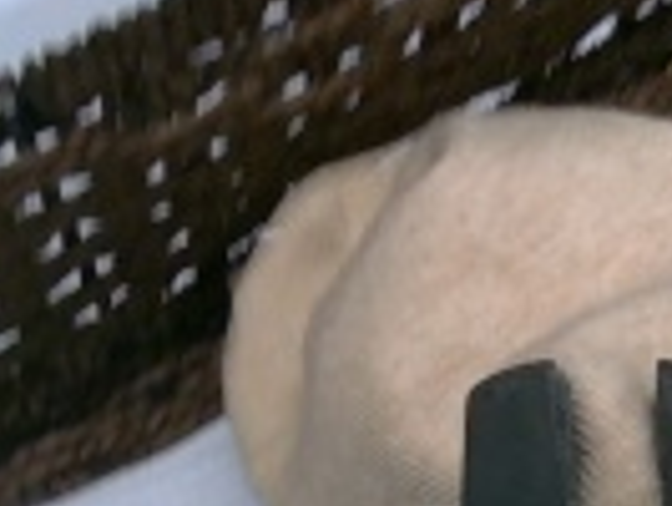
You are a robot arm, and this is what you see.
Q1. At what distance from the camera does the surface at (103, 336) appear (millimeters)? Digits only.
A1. 201

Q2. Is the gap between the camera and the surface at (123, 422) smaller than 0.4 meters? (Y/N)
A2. Y

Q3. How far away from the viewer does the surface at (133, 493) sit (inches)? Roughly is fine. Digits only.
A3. 7

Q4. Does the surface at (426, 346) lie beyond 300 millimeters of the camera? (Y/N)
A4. N

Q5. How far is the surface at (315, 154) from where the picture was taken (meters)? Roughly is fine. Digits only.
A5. 0.20

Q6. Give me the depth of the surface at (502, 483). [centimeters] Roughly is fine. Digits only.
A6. 9

